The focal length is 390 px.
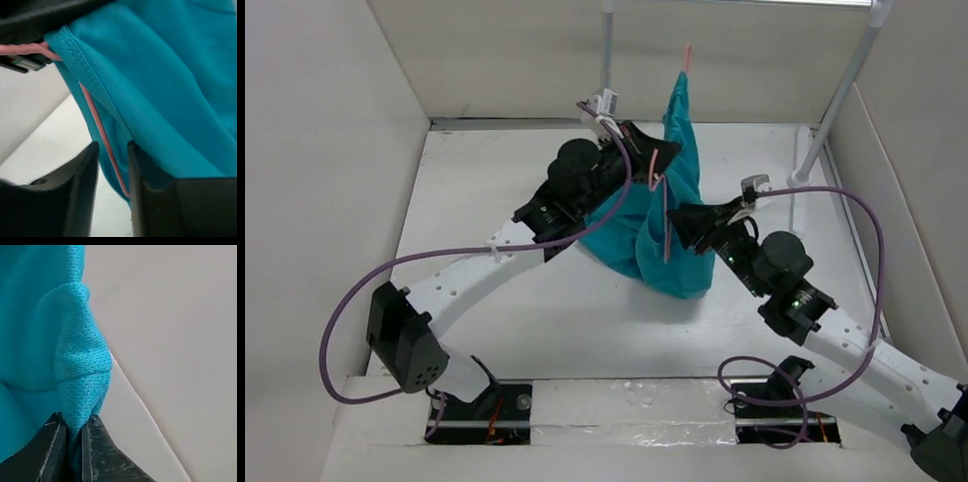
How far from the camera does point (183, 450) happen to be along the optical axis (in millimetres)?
704

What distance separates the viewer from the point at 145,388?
0.712m

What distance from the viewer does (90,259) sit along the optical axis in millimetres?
711

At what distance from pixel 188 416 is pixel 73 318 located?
0.586 meters

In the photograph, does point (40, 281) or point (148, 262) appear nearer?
point (40, 281)

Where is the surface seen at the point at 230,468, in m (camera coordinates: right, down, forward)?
(0.190, 0.180, 0.676)

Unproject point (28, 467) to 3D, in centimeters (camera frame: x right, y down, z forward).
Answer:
(-2.1, 2.4, 8.9)

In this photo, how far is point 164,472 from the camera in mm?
724

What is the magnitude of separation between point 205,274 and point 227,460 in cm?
31.3

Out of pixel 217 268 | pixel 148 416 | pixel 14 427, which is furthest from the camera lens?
pixel 148 416

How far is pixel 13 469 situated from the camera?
88mm

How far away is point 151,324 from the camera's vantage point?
68.7cm

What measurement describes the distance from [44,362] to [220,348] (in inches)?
21.19

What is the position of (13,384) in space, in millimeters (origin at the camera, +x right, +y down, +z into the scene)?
(-43, 9, 157)

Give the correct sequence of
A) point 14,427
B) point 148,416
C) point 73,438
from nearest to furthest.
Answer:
point 73,438 < point 14,427 < point 148,416

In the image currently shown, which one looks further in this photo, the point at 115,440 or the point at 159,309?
the point at 115,440

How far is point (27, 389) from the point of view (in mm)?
154

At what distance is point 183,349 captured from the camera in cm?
67.2

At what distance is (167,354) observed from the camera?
2.247ft

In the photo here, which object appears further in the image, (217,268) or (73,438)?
(217,268)

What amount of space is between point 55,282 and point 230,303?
1.763 ft

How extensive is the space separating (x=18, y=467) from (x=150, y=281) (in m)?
0.612

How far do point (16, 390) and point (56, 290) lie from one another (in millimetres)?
48
